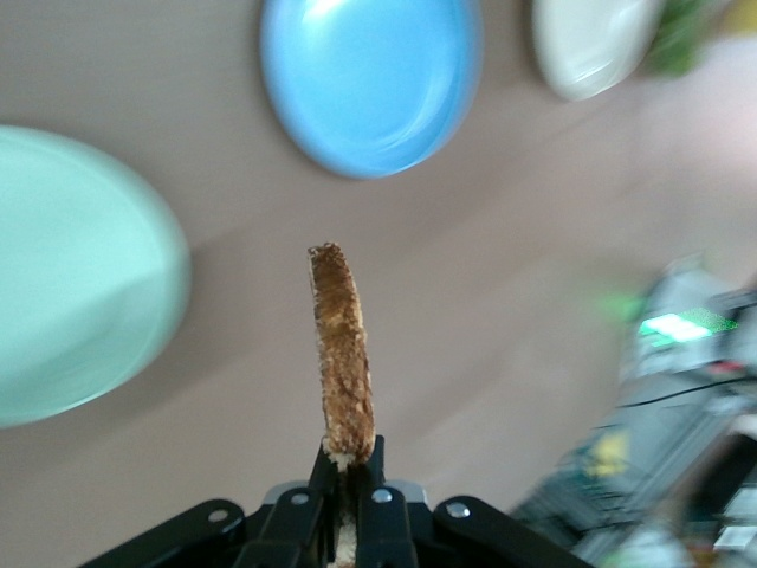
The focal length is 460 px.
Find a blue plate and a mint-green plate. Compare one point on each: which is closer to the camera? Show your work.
Blue plate: pixel (371, 79), depth ≈ 40.4 cm
Mint-green plate: pixel (96, 259), depth ≈ 33.2 cm
Compare the depths: 33.2 < 40.4
Closer to the camera: mint-green plate
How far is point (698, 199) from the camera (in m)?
0.89
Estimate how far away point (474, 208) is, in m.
0.55
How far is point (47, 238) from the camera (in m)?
0.31
